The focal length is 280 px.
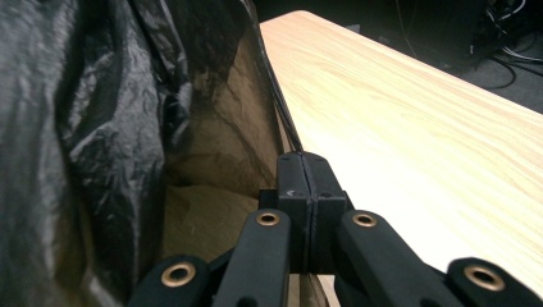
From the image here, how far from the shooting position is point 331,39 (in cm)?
49.1

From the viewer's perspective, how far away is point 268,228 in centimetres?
6.7

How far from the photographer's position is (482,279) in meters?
0.05

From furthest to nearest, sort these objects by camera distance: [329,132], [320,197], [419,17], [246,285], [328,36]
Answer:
[419,17], [328,36], [329,132], [320,197], [246,285]

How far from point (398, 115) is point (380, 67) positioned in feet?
0.37

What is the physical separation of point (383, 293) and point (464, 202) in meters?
0.25

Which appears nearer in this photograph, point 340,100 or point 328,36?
point 340,100

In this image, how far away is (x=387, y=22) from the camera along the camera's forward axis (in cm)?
142.0

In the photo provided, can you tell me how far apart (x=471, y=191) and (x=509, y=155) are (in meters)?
0.07

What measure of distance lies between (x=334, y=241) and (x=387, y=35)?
1645mm

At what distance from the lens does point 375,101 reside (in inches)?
14.18

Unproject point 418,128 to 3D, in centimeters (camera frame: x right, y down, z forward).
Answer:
(16.9, -2.9, 31.8)

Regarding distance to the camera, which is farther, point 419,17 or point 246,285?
point 419,17

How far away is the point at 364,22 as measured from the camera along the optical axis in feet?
4.85

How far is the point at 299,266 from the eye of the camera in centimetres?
8.0

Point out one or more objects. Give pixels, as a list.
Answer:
- bag [96, 128]

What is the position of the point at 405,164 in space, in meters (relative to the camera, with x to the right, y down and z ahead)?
(0.138, 0.011, 0.286)

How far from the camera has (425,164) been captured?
11.14 inches
